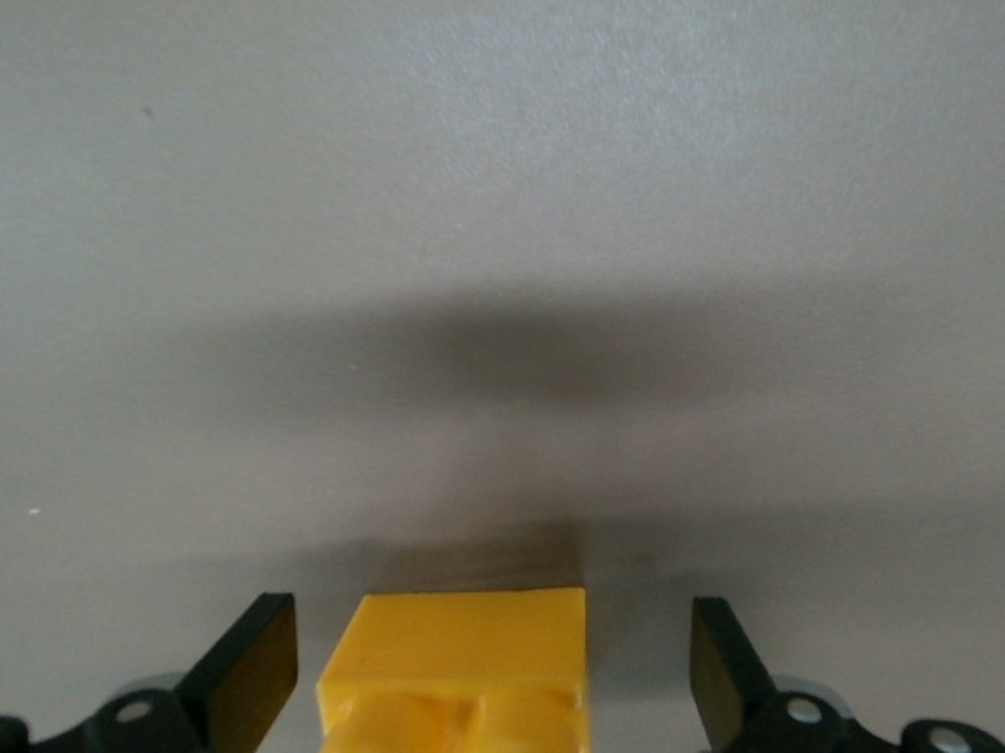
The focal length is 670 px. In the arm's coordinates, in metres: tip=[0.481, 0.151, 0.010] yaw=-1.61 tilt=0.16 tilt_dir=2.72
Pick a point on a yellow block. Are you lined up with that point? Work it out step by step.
Yellow block: at (461, 670)
Going straight down, the gripper lands at: (505, 568)
Offset right in the picture: about -0.008 m
Offset up in the picture: about -0.009 m
Picture right, in the arm's axes = (cos(yaw), sin(yaw)) = (cos(-1.61), sin(-1.61)) = (-0.039, -0.999)
Picture up, in the arm's axes = (-sin(yaw), cos(yaw)) = (0.999, -0.039)
Move = offset right * picture right + offset up * picture up = -0.008 * (-0.039, -0.999) + (-0.009) * (0.999, -0.039) = (-0.009, 0.008) m
Goal = tip + move = (0.481, 0.151) + (-0.009, 0.008) = (0.472, 0.159) m
Length of the move = sqrt((-0.009)^2 + 0.008^2) = 0.012 m
Lined up (within 0.02 m)? 0.012 < 0.02, so yes
